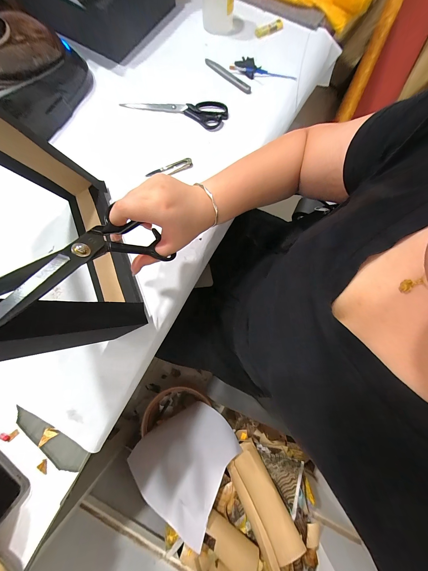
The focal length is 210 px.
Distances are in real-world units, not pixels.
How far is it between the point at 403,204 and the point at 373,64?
1.608m

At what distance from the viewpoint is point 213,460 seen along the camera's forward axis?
549mm

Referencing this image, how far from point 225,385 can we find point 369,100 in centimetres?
165.2

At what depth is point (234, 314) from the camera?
44.7 centimetres

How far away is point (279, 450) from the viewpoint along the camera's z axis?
0.636 meters

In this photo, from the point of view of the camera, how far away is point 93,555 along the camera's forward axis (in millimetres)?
484

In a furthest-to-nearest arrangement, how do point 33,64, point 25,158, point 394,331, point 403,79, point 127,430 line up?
point 403,79, point 127,430, point 33,64, point 25,158, point 394,331

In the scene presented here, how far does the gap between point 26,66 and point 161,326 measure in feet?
1.819

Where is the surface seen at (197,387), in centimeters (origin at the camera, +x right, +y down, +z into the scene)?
(-7.9, 49.9, 102.5)

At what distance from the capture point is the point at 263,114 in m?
0.618

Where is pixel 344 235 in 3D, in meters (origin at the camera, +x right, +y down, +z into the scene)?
(0.146, -0.056, 0.236)

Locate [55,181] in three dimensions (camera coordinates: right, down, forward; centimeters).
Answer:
(-28.1, -18.4, 37.1)

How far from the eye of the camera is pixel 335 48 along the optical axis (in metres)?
0.561

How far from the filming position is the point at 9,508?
1.005ft

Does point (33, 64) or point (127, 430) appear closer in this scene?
point (33, 64)

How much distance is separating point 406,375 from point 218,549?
25.50 inches

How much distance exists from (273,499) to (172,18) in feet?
4.034

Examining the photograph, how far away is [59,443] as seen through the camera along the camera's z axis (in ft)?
1.085

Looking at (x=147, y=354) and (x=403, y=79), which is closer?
(x=147, y=354)

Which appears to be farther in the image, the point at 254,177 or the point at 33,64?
the point at 33,64

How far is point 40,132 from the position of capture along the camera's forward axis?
478mm

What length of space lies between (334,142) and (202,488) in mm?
769

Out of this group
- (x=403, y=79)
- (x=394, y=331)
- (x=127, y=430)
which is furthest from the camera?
(x=403, y=79)
